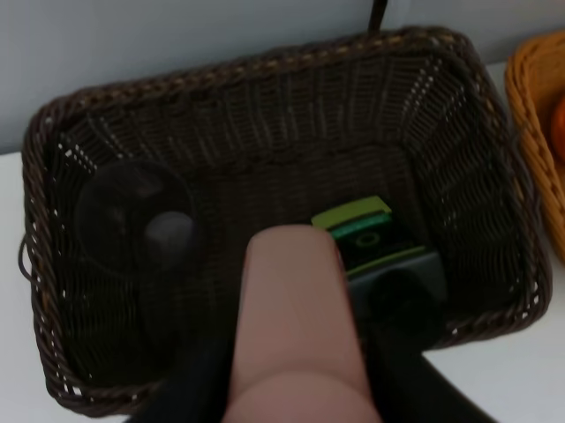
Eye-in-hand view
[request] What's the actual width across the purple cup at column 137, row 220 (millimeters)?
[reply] 92mm
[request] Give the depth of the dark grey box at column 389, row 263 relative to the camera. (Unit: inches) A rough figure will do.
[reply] 14in
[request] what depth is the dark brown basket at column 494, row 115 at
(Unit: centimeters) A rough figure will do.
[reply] 35cm
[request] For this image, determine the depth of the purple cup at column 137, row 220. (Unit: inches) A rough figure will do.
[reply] 17in
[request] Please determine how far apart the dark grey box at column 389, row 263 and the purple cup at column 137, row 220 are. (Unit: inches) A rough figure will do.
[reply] 8in
